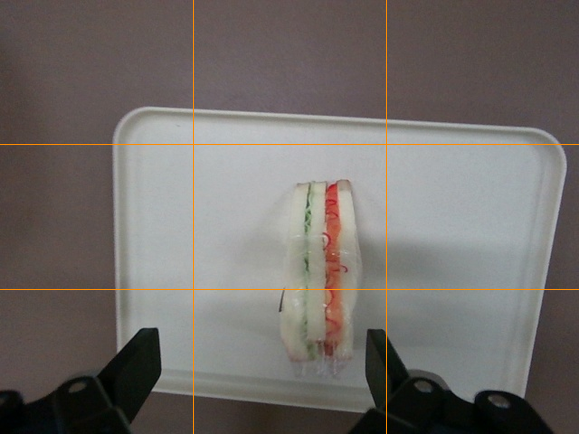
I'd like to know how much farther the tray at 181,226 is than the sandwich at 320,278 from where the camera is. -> The additional distance from the camera to the tray at 181,226, beyond the sandwich at 320,278, is 3.0 inches.
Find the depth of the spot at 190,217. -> Seen from the camera, the spot at 190,217 lies at a depth of 12.3 inches.
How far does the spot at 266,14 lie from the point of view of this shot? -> The distance from the camera to the spot at 266,14 is 11.1 inches.
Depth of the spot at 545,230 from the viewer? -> The camera's distance to the spot at 545,230 comes out to 11.5 inches.
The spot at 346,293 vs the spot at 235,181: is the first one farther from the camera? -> no
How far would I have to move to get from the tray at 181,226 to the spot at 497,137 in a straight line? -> The distance of the tray at 181,226 from the spot at 497,137 is about 10.9 inches.
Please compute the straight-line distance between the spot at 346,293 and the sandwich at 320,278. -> A string stretched from the spot at 346,293 to the sandwich at 320,278 would measure 0.8 inches.
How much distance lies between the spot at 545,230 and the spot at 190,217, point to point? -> In the real scene, the spot at 545,230 and the spot at 190,217 are separated by 12.0 inches, point to point.
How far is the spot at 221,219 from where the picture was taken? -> From where the picture was taken, the spot at 221,219 is about 12.2 inches away.
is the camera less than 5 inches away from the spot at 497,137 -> no
